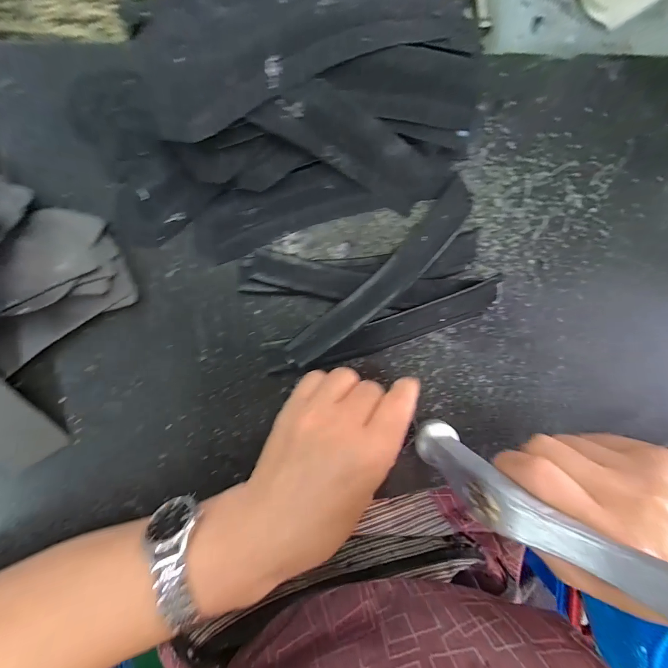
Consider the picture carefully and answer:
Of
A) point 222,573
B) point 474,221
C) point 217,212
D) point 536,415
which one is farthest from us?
point 536,415

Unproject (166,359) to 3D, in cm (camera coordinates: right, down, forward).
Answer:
(-10.7, 1.6, 19.7)

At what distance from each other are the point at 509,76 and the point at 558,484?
0.251 meters

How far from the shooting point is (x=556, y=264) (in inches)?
9.80

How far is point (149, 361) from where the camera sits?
0.643ft

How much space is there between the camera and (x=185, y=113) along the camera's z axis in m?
0.150

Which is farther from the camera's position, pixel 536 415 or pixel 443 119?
pixel 536 415

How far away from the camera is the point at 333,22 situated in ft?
0.526

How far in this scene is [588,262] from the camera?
252 millimetres

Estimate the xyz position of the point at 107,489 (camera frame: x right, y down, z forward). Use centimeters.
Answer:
(-14.7, 10.0, 20.1)

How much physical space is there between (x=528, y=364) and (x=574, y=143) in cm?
16.2

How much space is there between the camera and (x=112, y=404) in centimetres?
19.5

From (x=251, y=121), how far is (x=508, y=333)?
220 millimetres

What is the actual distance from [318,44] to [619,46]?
22.5 centimetres

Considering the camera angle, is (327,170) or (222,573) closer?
(222,573)

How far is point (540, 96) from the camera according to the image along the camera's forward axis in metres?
0.229

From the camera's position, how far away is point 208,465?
0.211 m

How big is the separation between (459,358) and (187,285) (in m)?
0.194

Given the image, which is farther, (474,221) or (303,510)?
(474,221)

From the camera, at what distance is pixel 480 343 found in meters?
0.243

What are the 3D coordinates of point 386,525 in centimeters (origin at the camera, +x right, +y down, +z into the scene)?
(4.6, 17.5, 30.1)

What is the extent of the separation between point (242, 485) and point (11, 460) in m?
0.137

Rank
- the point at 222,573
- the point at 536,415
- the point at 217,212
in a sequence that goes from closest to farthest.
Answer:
the point at 222,573 < the point at 217,212 < the point at 536,415
